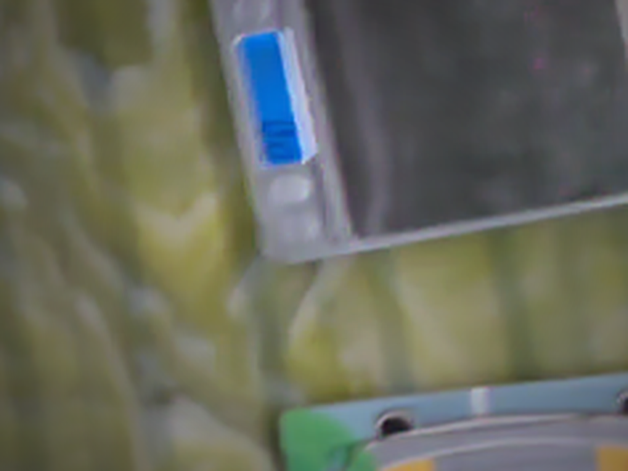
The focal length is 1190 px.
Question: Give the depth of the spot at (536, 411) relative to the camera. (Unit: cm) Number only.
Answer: 39.7

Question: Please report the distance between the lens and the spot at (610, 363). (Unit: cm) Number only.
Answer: 40.6

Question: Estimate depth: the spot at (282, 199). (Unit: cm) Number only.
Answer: 38.3

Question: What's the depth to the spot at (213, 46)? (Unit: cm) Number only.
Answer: 39.0

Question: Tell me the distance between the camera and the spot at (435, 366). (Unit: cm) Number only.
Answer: 39.8

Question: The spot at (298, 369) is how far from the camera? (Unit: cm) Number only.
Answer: 39.1

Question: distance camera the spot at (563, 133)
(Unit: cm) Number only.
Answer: 39.3

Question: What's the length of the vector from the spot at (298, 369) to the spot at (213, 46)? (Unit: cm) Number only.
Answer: 10.9

